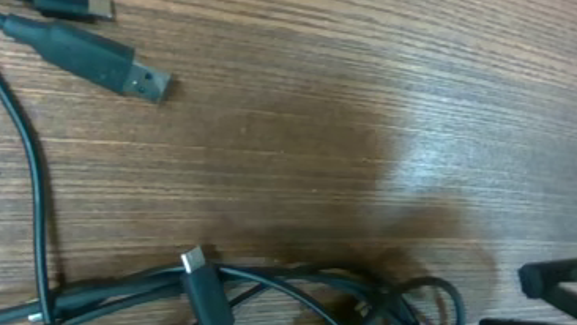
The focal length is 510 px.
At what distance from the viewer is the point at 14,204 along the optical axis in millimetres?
157

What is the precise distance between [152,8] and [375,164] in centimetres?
10.9

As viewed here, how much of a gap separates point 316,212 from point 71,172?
0.308 ft

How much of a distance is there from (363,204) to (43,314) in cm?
12.8

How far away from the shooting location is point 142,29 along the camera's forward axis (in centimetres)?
17.0

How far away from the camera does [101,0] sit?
0.163 m

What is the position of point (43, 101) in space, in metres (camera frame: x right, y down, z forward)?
(-0.077, -0.019, 0.158)

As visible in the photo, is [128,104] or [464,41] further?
[464,41]

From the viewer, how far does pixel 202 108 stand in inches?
7.16

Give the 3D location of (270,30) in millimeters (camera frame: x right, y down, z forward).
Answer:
(-7, -49, 191)

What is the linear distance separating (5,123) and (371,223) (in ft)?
0.472

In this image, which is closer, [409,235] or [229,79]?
[229,79]

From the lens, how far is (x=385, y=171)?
22.1 cm

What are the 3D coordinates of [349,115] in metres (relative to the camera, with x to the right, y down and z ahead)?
(0.025, -0.019, 0.210)

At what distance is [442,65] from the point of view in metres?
0.230

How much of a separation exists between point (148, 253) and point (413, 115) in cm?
12.5

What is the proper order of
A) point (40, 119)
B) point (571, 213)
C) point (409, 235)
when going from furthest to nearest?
1. point (571, 213)
2. point (409, 235)
3. point (40, 119)

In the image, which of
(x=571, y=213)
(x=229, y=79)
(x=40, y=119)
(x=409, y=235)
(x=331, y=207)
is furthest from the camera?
(x=571, y=213)

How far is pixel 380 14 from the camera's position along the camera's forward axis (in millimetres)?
212

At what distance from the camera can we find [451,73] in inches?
9.15

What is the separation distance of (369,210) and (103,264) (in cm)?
11.0

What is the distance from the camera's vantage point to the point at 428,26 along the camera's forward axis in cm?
22.4

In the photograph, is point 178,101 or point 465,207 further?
point 465,207
